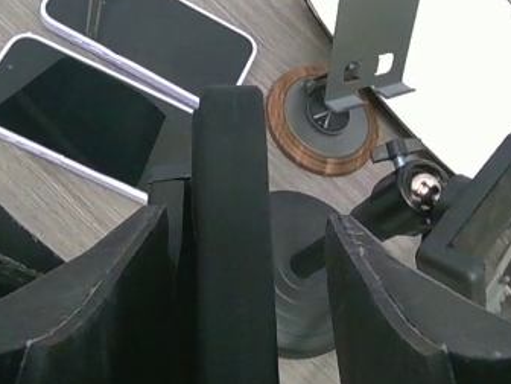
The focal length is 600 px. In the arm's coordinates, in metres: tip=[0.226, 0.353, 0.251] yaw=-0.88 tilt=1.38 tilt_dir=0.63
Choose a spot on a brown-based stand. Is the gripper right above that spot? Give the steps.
Brown-based stand: pixel (338, 150)
Where the gripper would land: (133, 364)
Gap right in the image ≈ 0.136 m
Gap up in the image ≈ 0.164 m
Image right, in the arm's axes = (cos(yaw), sin(yaw)) = (cos(-0.88), sin(-0.88)) = (0.637, -0.771)
Image up, in the arm's axes = (-sin(yaw), cos(yaw)) = (0.771, 0.637)
Move = gap right × image right + gap up × image up = 0.136 × (0.637, -0.771) + 0.164 × (0.771, 0.637) = (0.213, 0.000) m
Goal = tip + move = (0.226, 0.353) + (0.213, 0.000) = (0.439, 0.353) m
Length of the move = √(0.213² + 0.000²) = 0.213 m
Lined up (within 0.02 m)? 0.213 ≥ 0.02, so no
